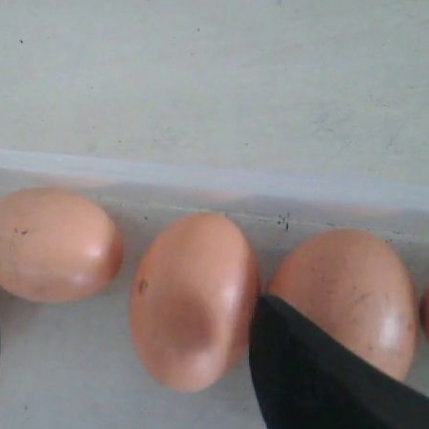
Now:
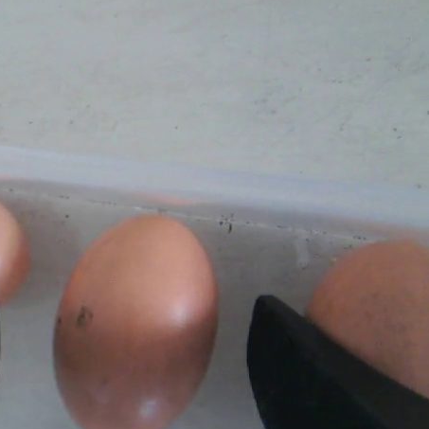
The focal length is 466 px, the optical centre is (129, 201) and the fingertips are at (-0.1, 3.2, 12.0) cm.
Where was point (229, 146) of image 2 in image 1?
[291, 158]
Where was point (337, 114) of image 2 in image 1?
[386, 131]
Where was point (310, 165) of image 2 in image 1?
[362, 173]
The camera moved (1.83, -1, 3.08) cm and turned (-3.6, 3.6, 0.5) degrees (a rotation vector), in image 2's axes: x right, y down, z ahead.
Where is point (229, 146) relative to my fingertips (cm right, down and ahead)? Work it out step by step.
Same point in image 1: (291, 158)
Lens distortion: small
With the camera's turn undone = (291, 158) rotated by (3.6, -3.6, -0.5) degrees = (259, 128)
Shift in x = 259 - 229 = 30 px
Pixels from centre = 259 - 129 = 130 px
Depth = (focal length × move right - pixels from centre × move ahead) / shift = (466 × 1.83 - 130 × 3.08) / 30 = (852.78 - 400.4) / 30 = 452.38 / 30 = 15.1 cm
Right of the camera = (x - centre x) × depth / focal length = (229 - 129) × 15.1 / 466 = 3.2 cm
Down from the camera = (y - centre y) × depth / focal length = (146 - 201) × 15.1 / 466 = -1.8 cm
Offset = (right, down, depth) - fingertips = (3.2, -1.8, 15.1) - (-0.1, 3.2, 12.0) = (3.3, -5.0, 3.1) cm
Between the fingers? no
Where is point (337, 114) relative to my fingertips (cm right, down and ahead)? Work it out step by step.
Same point in image 1: (386, 131)
Lens distortion: small, but the parallax is too slight for a reliable depth
Estimated depth ≈ 13.7 cm
Right of the camera = (x - centre x) × depth / focal length = (337 - 129) × 13.7 / 466 = 6.1 cm
Down from the camera = (y - centre y) × depth / focal length = (114 - 201) × 13.7 / 466 = -2.6 cm
Offset = (right, down, depth) - fingertips = (6.1, -2.6, 13.7) - (-0.1, 3.2, 12.0) = (6.2, -5.8, 1.7) cm
Between the fingers? no
